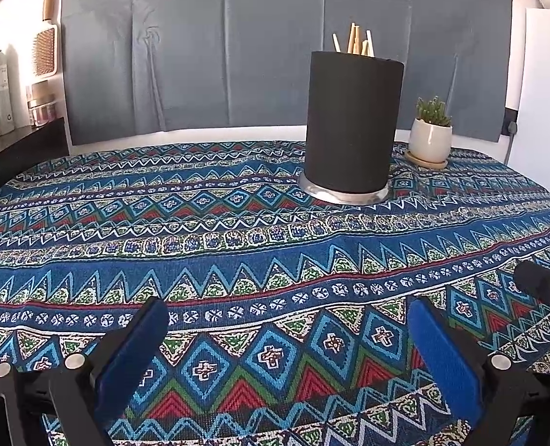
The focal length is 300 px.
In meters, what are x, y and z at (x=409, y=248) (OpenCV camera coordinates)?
(0.123, 0.024, 0.254)

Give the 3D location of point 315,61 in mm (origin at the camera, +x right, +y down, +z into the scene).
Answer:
(43, -173, 284)

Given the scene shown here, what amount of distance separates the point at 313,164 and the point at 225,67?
0.359m

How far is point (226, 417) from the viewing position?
12.2 cm

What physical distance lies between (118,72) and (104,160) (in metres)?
0.226

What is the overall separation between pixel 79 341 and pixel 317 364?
15.0cm

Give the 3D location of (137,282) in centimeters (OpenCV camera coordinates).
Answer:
(-10.5, 4.5, 20.6)

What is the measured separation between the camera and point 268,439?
0.368ft

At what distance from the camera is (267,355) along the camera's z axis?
15.8cm

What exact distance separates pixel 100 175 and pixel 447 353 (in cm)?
46.4

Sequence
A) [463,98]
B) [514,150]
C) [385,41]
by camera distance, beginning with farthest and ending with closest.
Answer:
1. [514,150]
2. [463,98]
3. [385,41]

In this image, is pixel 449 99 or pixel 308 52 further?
pixel 449 99

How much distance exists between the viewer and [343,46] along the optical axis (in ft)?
1.789

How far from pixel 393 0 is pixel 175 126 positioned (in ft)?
1.866

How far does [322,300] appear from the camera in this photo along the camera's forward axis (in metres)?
0.196

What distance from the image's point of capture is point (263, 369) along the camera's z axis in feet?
0.491

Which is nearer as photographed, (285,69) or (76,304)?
(76,304)

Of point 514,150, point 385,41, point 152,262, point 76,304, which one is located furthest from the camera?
point 514,150

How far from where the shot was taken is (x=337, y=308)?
0.189 m

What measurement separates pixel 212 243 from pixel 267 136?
44.2 cm

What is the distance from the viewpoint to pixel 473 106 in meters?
0.640

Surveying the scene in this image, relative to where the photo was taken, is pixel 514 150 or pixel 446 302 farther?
pixel 514 150

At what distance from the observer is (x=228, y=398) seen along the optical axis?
13.1 centimetres
